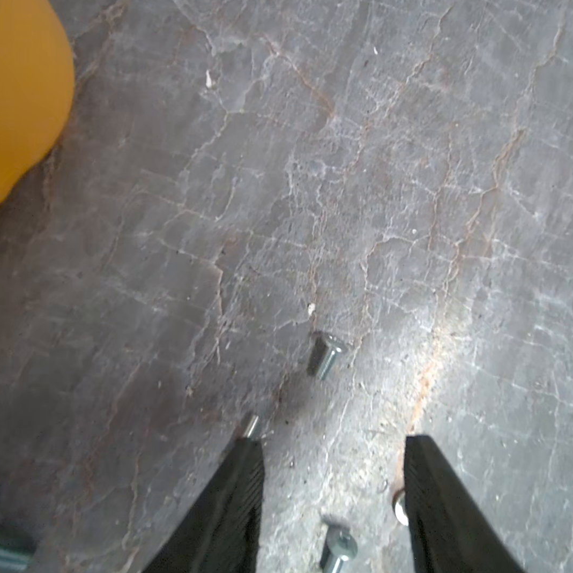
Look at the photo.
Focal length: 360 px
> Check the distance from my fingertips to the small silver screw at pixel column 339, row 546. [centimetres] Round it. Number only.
6
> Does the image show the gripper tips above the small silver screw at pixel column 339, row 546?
yes
